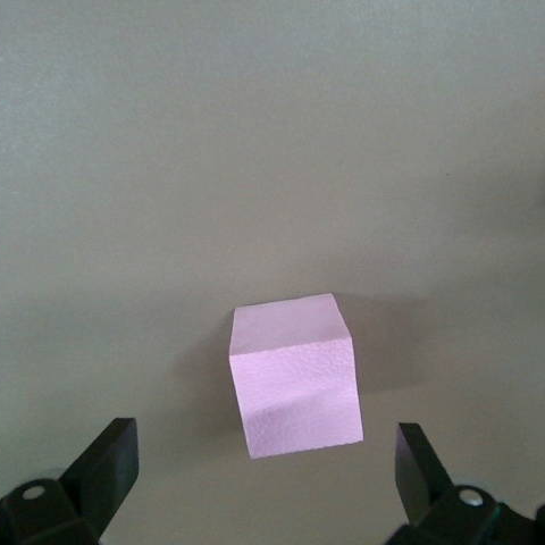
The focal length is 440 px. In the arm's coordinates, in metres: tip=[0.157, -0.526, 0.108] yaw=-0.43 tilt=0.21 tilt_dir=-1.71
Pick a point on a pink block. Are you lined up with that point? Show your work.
Pink block: pixel (290, 351)
Where the gripper would land: (267, 381)
Offset right in the picture ≈ 0.012 m
Offset up in the picture ≈ 0.015 m
Picture right, in the arm's axes = (cos(yaw), sin(yaw)) = (cos(-0.43), sin(-0.43)) = (0.909, -0.417)
Picture up, in the arm's axes = (-sin(yaw), cos(yaw)) = (0.417, 0.909)
Move = offset right × picture right + offset up × picture up = 0.012 × (0.909, -0.417) + 0.015 × (0.417, 0.909) = (0.017, 0.009) m
Goal = tip + move = (0.157, -0.526) + (0.017, 0.009) = (0.174, -0.517) m
Distance to move = √(0.017² + 0.009²) = 0.019 m
Lined up (within 0.02 m)? 0.019 < 0.02, so yes
